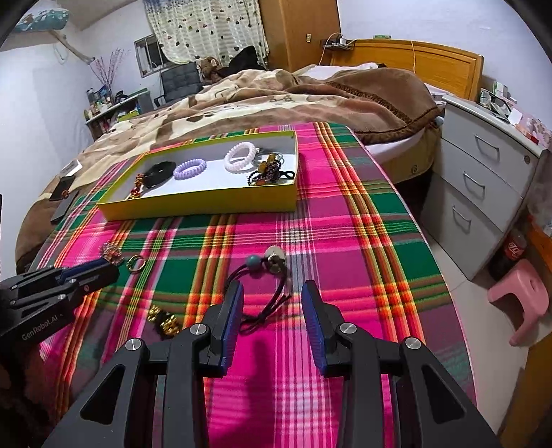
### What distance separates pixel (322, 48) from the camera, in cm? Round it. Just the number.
152

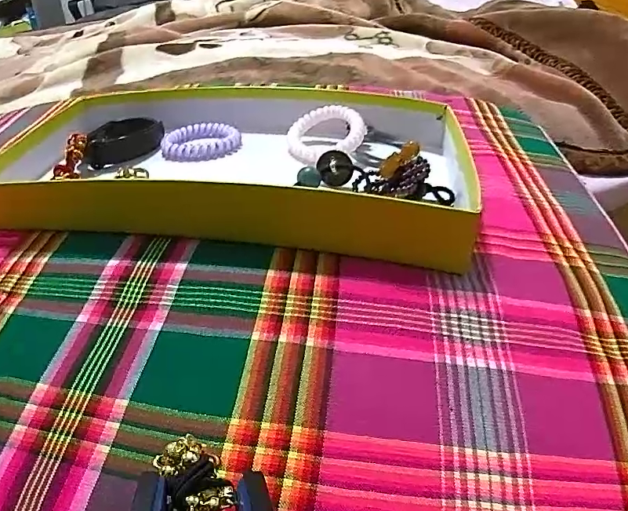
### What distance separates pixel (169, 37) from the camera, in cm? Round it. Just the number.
97

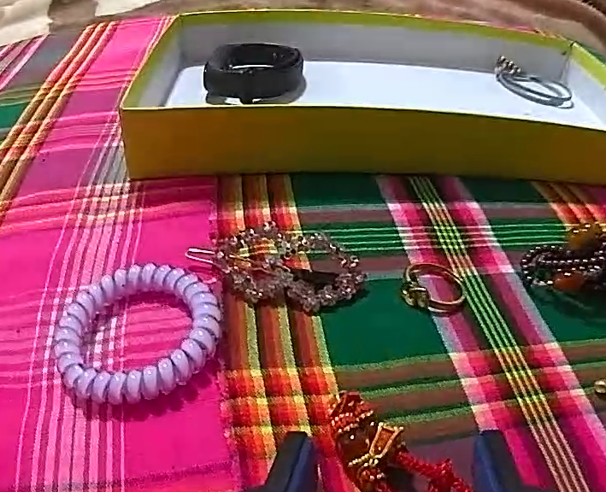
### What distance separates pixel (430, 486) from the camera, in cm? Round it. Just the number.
12

